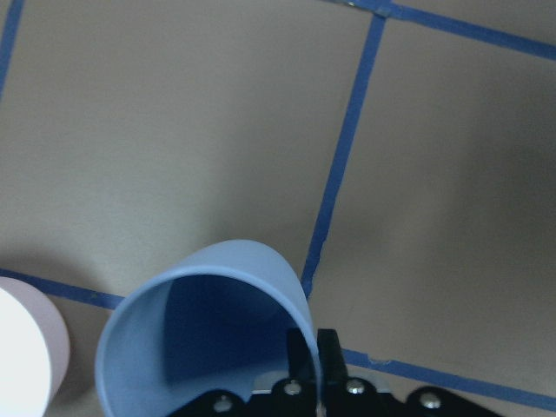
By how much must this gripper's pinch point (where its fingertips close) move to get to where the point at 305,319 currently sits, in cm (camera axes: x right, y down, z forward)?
(-0.4, -2.0, -2.0)

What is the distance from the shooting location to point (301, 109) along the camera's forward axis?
0.907ft

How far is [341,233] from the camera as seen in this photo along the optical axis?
0.279 meters

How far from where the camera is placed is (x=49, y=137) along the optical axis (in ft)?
0.902

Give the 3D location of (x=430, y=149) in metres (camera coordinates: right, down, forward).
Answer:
(0.104, -0.042, 0.278)

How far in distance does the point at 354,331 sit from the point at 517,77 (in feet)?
0.684

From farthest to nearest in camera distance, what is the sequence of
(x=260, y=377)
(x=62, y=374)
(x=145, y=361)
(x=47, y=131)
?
(x=47, y=131), (x=62, y=374), (x=145, y=361), (x=260, y=377)

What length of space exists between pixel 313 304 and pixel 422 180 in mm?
115

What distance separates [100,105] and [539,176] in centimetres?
30.7

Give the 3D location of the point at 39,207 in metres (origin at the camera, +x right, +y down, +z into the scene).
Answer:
(-0.165, -0.002, 0.276)

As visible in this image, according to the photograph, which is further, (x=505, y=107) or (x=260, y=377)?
(x=505, y=107)

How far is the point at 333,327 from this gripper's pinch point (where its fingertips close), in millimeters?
125

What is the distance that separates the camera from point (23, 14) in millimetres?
273

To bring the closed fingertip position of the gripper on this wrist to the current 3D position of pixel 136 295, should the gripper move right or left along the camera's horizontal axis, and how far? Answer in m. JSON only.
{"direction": "left", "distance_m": 0.060}

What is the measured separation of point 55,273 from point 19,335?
54mm

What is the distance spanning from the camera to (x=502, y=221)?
0.280 m

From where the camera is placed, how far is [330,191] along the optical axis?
278 millimetres

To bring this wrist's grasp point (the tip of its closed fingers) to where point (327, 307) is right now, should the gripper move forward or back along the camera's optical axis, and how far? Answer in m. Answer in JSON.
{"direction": "forward", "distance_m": 0.119}

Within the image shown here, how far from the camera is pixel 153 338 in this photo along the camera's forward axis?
0.566 ft

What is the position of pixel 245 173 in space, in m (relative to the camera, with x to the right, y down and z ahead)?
(-0.024, -0.025, 0.277)

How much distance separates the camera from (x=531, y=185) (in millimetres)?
279

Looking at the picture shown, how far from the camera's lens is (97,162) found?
0.276 m

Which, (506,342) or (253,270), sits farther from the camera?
(506,342)

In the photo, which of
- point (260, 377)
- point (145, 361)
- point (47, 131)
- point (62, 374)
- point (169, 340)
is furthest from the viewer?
point (47, 131)

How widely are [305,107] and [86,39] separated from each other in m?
0.156

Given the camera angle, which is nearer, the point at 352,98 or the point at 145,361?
the point at 145,361

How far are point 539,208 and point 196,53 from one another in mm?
260
